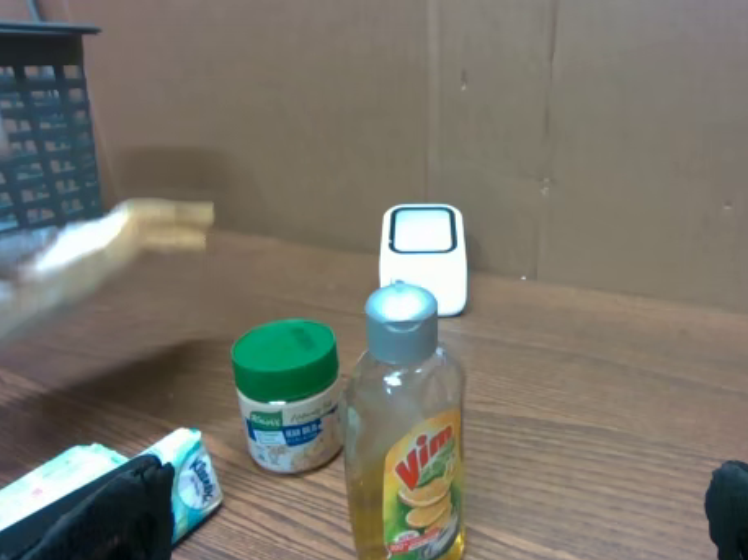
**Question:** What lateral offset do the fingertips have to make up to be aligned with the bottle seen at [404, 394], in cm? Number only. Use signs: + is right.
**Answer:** -2.3

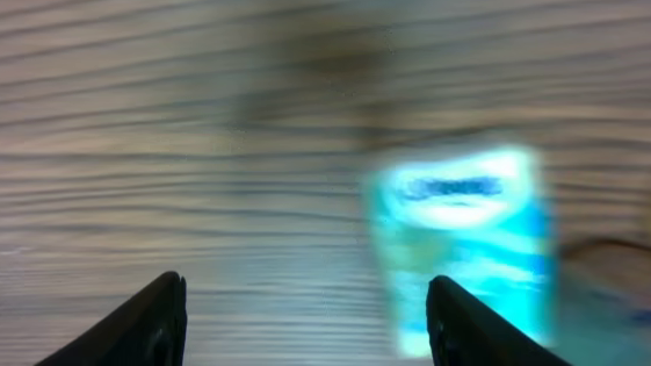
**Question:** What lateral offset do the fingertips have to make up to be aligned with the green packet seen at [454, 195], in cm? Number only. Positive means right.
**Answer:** +5.2

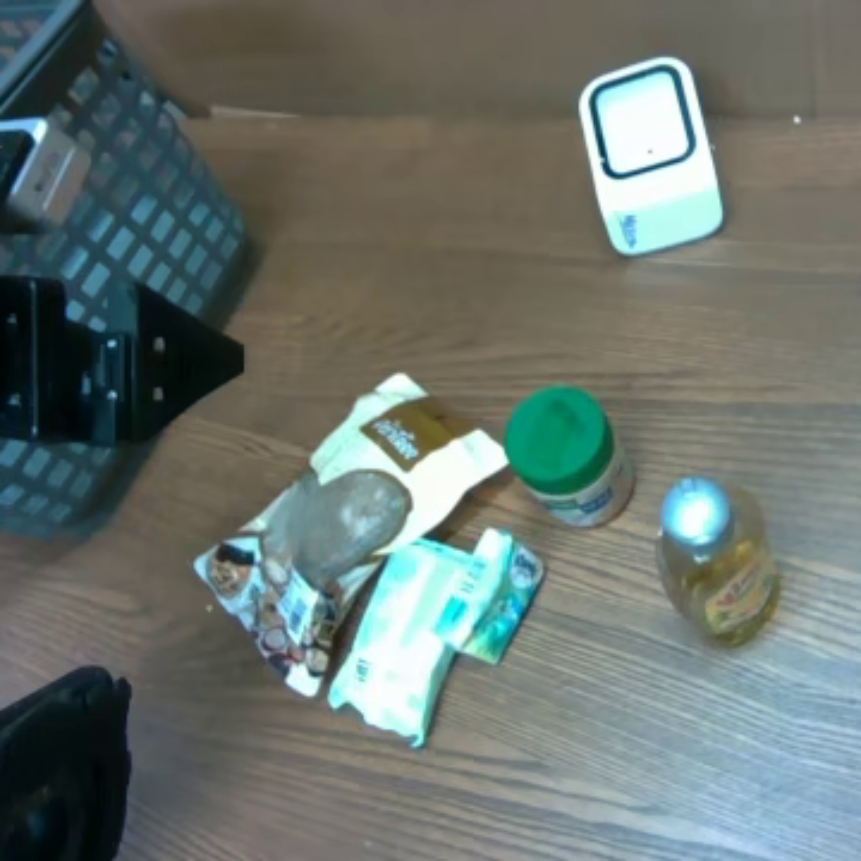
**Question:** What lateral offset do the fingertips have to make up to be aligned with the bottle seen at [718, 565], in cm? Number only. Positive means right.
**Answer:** +8.1

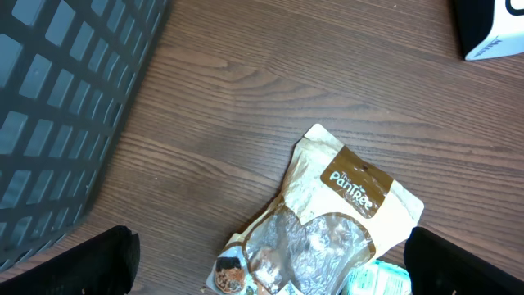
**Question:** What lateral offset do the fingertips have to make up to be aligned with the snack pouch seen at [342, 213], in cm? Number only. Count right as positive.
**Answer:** +8.6

